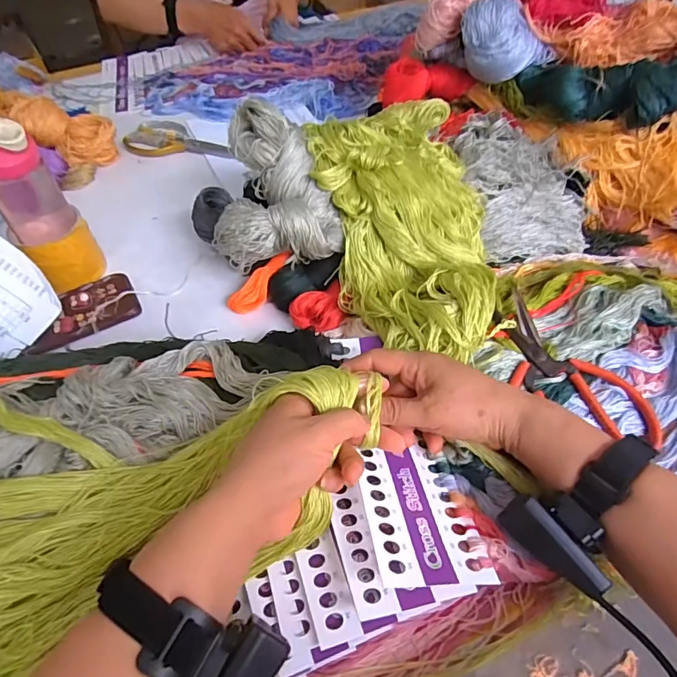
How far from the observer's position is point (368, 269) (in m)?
0.50

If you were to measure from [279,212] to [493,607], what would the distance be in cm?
40.4

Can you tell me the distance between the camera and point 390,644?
33.7 centimetres

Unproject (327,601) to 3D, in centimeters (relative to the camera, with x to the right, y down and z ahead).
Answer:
(-0.8, 18.0, 31.9)

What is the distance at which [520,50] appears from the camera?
602 mm

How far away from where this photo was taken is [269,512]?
0.29 metres

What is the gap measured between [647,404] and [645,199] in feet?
1.00

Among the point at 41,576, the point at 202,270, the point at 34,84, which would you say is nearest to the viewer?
the point at 41,576

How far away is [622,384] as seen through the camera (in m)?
0.42

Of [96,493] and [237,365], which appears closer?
[96,493]

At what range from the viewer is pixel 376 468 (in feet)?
1.20

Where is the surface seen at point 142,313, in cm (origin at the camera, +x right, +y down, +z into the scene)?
(-23.6, -3.0, 56.1)

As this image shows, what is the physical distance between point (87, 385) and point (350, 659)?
0.30 m

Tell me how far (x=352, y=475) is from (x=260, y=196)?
369 millimetres

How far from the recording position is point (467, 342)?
0.42m

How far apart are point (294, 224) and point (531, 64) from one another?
41.1 cm

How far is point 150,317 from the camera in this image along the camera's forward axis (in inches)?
21.91

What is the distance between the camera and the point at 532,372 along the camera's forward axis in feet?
1.40

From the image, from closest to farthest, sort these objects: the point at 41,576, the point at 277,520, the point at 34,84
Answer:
the point at 277,520 → the point at 41,576 → the point at 34,84

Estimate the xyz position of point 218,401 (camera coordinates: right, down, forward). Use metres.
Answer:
(-0.105, 0.055, 0.407)

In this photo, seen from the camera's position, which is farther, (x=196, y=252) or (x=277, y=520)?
(x=196, y=252)

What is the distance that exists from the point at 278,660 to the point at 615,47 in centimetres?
73.6

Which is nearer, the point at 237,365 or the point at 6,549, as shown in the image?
the point at 6,549
